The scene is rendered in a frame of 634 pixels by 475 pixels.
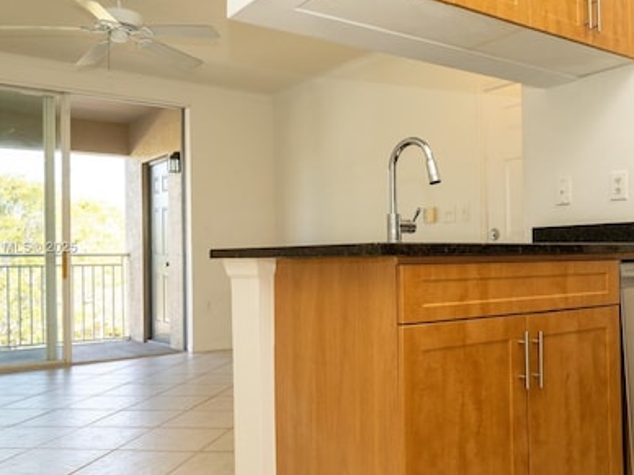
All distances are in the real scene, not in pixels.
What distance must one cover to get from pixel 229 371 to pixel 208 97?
2.73 meters

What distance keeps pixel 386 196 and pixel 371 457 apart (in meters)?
3.51

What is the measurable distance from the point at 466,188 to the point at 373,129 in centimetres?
120

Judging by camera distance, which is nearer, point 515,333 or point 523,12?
point 515,333

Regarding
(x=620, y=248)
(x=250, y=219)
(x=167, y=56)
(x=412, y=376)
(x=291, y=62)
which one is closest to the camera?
(x=412, y=376)

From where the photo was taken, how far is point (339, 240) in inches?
213

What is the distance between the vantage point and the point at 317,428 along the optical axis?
5.32 ft

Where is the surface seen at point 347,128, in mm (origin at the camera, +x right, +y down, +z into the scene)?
(268, -933, 5382)

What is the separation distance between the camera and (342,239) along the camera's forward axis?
5.38 m

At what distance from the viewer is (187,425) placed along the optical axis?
10.7ft

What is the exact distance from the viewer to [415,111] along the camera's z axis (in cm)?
458

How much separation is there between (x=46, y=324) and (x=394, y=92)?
3.46m

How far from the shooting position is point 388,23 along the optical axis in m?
2.03

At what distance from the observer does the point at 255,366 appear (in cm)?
183

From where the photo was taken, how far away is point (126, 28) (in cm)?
381

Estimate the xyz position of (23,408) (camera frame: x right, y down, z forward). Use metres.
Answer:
(-1.68, 1.00, 3.85)

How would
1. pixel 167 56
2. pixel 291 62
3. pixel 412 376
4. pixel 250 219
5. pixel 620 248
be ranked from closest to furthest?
1. pixel 412 376
2. pixel 620 248
3. pixel 167 56
4. pixel 291 62
5. pixel 250 219

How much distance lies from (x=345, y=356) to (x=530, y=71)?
163 centimetres

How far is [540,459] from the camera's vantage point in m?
1.57

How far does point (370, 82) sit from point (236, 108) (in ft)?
5.73

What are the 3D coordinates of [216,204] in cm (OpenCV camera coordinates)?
(-95, -31, 621)

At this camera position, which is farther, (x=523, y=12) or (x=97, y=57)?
(x=97, y=57)
